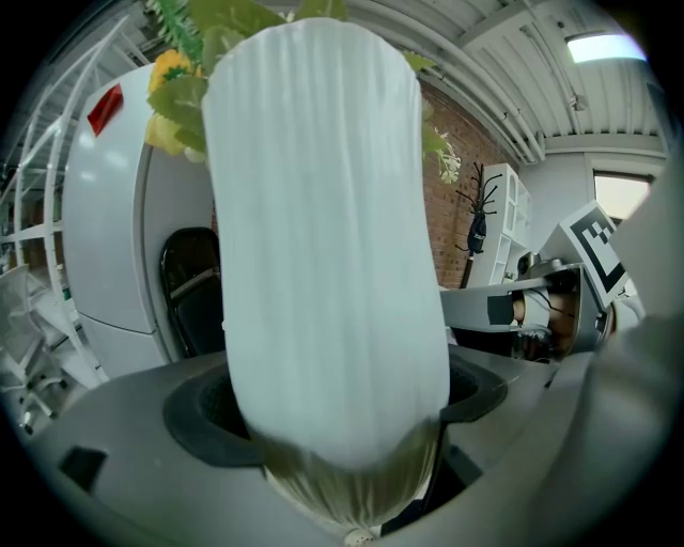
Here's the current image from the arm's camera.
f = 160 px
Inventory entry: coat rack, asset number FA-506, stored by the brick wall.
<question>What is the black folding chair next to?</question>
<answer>The black folding chair is next to the tall white fridge-like cabinet.</answer>
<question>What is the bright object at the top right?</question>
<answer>It is a ceiling light.</answer>
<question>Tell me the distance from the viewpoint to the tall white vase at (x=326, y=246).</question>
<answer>56 millimeters</answer>
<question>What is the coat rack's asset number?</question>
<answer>FA-506</answer>
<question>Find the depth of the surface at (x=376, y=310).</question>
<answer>57 millimeters</answer>
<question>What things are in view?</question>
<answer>White ribbed vase-like object, flowers and leaves, black chair, fridge-like cabinet, coat rack, white shelves, black-and-white marker, ceiling light.</answer>
